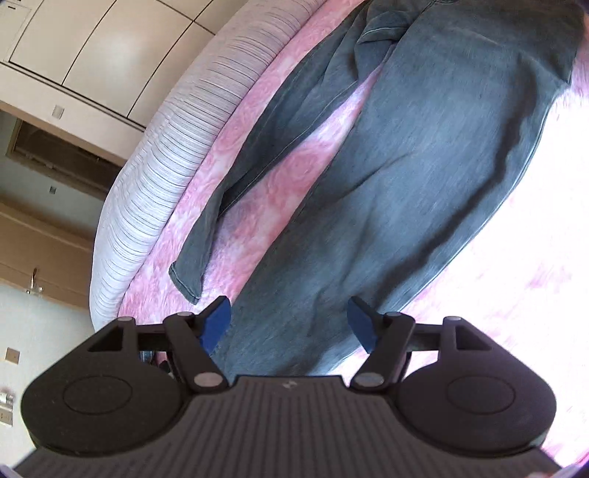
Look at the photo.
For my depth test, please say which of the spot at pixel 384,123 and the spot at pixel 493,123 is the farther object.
the spot at pixel 384,123
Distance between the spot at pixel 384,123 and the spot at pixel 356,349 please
~0.23 meters
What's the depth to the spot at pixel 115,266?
~0.67 meters
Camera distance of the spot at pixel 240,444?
~0.04 meters
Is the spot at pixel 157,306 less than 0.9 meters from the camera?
yes
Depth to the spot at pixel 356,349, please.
~0.22 meters
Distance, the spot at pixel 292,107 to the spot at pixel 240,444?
~0.45 meters
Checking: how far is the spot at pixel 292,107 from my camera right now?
~0.41 meters
